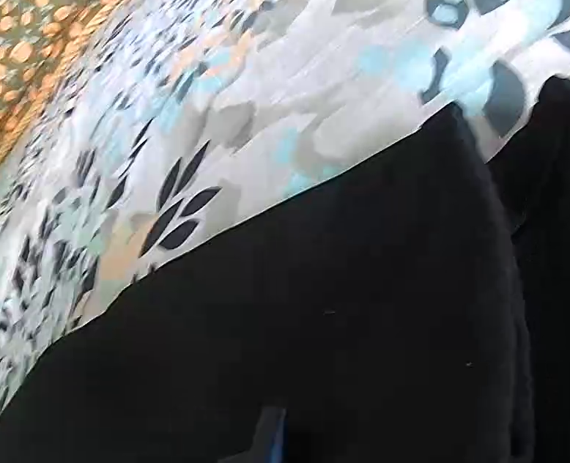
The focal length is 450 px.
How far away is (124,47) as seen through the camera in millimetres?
599

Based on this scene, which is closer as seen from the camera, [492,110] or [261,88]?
[492,110]

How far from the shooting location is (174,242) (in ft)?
0.86

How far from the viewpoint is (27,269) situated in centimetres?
49.3

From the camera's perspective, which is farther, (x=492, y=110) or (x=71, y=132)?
(x=71, y=132)

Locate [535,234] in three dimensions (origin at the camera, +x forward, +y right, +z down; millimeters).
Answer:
(113, 69, -1)

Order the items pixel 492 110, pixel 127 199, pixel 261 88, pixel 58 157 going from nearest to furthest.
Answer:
pixel 492 110 < pixel 261 88 < pixel 127 199 < pixel 58 157

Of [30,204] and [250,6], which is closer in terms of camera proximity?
[250,6]

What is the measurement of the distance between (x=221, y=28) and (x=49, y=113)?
634 millimetres

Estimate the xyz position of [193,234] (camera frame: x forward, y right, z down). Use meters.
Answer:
(0.249, -0.051, 0.001)

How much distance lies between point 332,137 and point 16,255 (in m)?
0.53

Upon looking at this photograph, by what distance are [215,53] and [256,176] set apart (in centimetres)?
18.0

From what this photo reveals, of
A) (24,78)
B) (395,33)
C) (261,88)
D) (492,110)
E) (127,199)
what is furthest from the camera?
(24,78)

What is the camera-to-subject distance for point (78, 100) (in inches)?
25.67

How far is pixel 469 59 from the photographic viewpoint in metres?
0.17

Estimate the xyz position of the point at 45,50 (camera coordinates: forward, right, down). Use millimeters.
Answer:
(894, -560, -440)

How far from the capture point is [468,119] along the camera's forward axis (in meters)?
0.16

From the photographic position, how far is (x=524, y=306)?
10.5 centimetres

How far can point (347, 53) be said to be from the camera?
235 mm

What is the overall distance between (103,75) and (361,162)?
0.56 m

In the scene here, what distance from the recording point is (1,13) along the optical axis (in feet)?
2.65

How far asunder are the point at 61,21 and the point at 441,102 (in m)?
0.99

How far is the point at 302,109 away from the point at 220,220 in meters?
0.07
